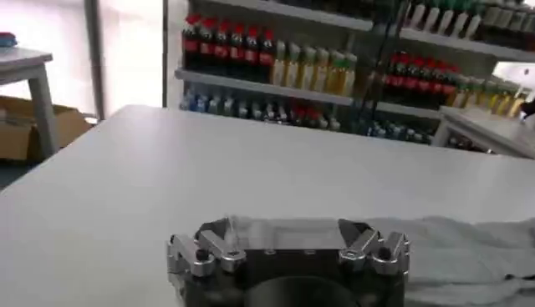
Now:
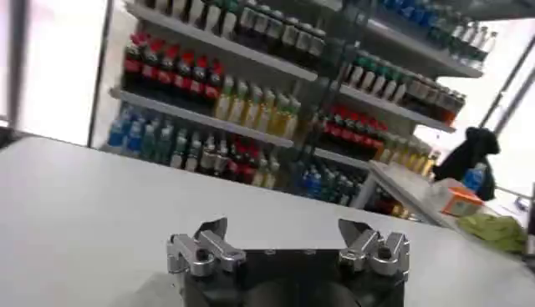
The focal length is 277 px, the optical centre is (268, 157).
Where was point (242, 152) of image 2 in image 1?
[301, 116]
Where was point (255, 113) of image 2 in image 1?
[310, 73]
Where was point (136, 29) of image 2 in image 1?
[189, 11]
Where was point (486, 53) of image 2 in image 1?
out of view
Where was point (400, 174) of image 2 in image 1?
[481, 117]
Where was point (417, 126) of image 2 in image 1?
[498, 63]
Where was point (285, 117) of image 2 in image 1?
[342, 73]
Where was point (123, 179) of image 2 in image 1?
[207, 130]
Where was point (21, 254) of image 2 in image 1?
[148, 180]
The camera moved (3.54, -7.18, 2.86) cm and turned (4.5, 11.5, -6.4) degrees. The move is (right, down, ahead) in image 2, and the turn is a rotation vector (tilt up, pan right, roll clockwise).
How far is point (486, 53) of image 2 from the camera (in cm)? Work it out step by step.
In image 1: out of view, so can't triangulate
Depth by eye ~ 158.4 cm
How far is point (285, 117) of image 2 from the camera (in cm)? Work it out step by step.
In image 1: (342, 73)
Lens distortion: small
Without the rotation = (342, 73) rotated by (-4.5, -11.5, 6.4) degrees = (291, 104)
Parallax in y = 104 - 117 = -13 px
Pixels from centre = 104 - 157 = -53 px
Depth = (focal length * move down - pixels from centre * move ahead) / parallax = (277 * (-7.18) - (-53) * 2.86) / (-13) = (-1988.86 - (-151.58)) / (-13) = -1837.28 / (-13) = 141.3 cm
